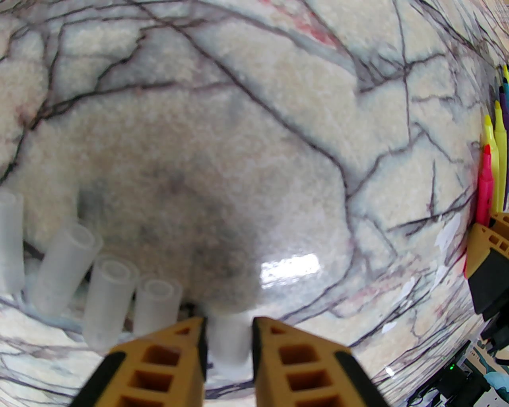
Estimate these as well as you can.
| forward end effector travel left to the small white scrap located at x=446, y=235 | 3 centimetres |
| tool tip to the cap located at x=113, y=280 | 4 centimetres |
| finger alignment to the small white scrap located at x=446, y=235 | 15 centimetres to the right; 0 centimetres up |
